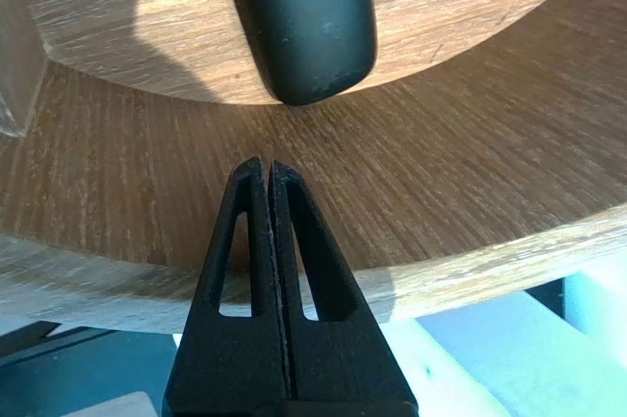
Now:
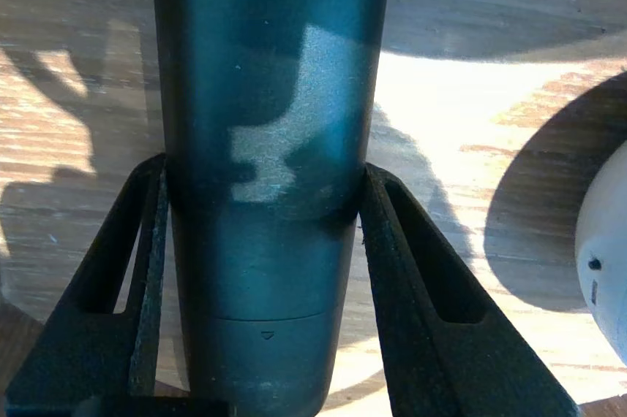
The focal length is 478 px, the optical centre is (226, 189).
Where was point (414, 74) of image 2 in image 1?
out of view
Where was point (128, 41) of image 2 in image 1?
out of view
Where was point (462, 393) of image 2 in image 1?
on the gripper
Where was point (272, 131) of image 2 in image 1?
out of view
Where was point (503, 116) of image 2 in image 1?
out of view
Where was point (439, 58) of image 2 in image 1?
out of view
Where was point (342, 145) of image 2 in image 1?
out of view
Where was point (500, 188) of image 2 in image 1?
out of view
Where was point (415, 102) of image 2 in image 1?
out of view
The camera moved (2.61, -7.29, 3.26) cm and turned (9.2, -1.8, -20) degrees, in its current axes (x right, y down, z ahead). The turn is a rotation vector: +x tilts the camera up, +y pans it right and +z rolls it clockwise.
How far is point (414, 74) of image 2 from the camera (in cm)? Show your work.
In image 1: out of view, so can't triangulate
Depth: about 11.9 cm
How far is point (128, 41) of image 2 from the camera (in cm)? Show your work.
In image 1: out of view, so can't triangulate
Depth: about 11.5 cm
